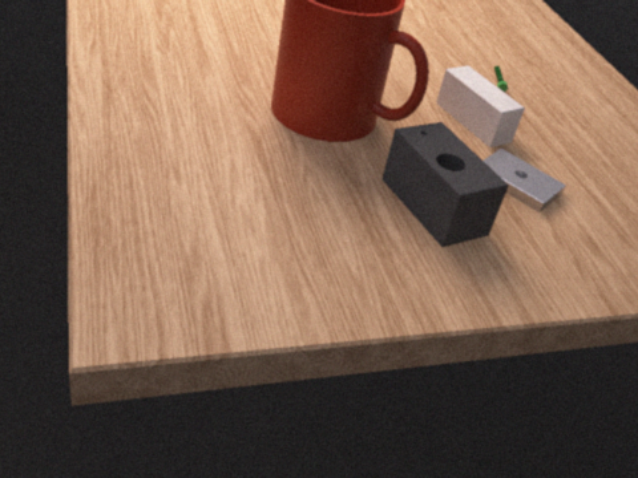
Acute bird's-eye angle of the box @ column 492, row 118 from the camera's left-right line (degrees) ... 58
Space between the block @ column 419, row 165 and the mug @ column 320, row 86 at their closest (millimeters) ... 25
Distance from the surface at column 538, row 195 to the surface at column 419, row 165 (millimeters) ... 109
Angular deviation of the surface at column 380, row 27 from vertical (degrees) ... 0
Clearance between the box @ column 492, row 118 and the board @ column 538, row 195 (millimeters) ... 13
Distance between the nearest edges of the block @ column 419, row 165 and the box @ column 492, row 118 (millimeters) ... 76
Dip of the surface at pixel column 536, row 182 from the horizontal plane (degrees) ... 0
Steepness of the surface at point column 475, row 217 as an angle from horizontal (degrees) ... 90
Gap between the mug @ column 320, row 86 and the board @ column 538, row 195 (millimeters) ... 64
